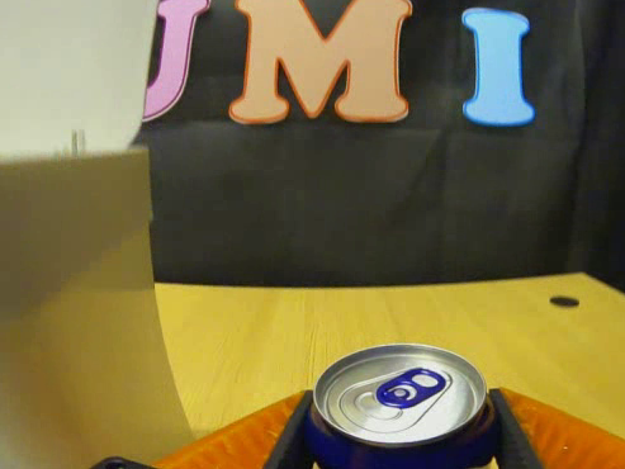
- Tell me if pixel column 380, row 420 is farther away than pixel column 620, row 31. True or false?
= False
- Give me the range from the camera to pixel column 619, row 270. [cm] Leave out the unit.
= 70.2
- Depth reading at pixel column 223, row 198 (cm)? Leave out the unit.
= 75.9
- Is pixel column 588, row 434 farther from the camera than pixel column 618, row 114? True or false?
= False
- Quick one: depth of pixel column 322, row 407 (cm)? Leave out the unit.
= 11.8
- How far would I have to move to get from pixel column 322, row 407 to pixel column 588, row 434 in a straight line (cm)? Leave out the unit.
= 8.3
